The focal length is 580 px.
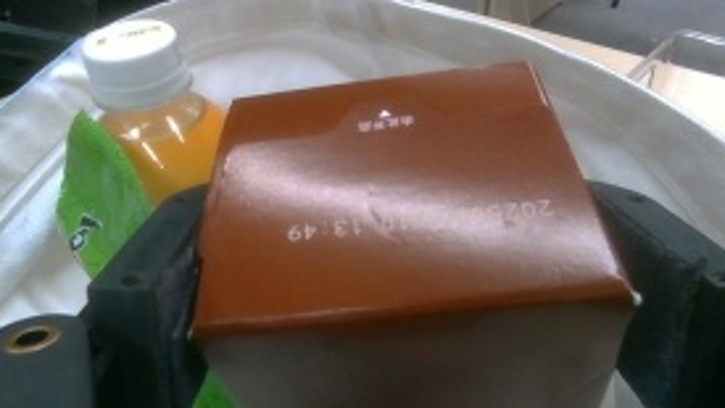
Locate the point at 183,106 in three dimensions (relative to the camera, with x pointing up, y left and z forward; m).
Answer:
(0.032, 0.059, 0.185)

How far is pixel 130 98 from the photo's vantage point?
173mm

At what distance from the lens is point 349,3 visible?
0.199 metres

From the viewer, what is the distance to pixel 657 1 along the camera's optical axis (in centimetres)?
207.8

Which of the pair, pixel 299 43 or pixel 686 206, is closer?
pixel 686 206

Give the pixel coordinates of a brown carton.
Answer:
(404,222)

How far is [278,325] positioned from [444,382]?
1.00 inches

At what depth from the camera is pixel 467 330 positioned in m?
0.069

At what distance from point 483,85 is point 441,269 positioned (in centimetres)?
3.6

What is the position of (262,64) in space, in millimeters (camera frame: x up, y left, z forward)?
(62, 45, 252)

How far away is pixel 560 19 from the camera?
6.483ft

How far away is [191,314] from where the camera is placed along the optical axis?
0.075m

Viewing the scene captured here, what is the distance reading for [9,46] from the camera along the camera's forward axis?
0.236 meters

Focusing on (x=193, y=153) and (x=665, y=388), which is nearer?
(x=665, y=388)

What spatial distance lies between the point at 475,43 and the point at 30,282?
7.69 inches

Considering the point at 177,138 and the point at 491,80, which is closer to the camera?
the point at 491,80

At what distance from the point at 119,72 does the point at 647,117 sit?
15.0cm

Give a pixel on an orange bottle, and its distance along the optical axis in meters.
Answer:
[146, 109], 0.177 meters

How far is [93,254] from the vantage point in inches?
6.12
